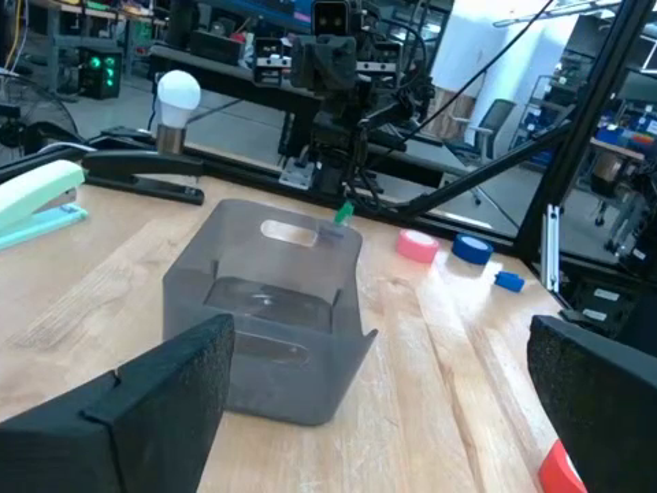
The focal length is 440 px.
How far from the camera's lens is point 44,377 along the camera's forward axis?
283 millimetres

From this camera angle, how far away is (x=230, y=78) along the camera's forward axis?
3.380 feet

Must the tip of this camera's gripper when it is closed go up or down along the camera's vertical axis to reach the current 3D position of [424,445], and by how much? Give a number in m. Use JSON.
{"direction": "down", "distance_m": 0.124}

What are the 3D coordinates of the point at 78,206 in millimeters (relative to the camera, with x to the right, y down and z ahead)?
(-287, -46, 511)

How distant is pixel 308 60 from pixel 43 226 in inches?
13.31

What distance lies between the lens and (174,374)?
7.6 cm

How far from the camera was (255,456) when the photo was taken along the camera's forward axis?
27.2cm

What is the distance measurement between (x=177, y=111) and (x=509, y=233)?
614mm

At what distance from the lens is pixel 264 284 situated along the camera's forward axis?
0.46m

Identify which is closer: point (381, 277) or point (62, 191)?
point (62, 191)

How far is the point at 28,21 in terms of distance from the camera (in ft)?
11.91

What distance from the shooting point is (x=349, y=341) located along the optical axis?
265 mm

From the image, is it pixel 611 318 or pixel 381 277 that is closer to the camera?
pixel 381 277

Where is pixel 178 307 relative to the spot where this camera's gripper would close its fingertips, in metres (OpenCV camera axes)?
(-0.099, 0.015, 0.150)

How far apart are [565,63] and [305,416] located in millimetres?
4350

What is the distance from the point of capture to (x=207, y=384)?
8.9 centimetres

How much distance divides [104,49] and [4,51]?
2.454 ft

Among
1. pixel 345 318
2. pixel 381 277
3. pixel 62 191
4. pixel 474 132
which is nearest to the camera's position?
pixel 345 318

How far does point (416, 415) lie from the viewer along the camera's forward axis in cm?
34.3

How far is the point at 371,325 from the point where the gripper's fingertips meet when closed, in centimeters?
34.4

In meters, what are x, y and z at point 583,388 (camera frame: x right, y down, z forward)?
(0.049, 0.027, 0.083)

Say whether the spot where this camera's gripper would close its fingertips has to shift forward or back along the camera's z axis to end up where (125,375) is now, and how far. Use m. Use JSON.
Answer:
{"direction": "back", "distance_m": 0.036}

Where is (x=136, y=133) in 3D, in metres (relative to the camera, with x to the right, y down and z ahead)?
(-0.326, -0.191, 0.756)

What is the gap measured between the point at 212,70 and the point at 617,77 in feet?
2.65

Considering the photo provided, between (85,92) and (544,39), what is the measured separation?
405.4 centimetres

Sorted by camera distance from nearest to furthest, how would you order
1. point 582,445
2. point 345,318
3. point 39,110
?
point 582,445, point 345,318, point 39,110

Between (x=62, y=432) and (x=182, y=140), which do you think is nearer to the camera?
(x=62, y=432)
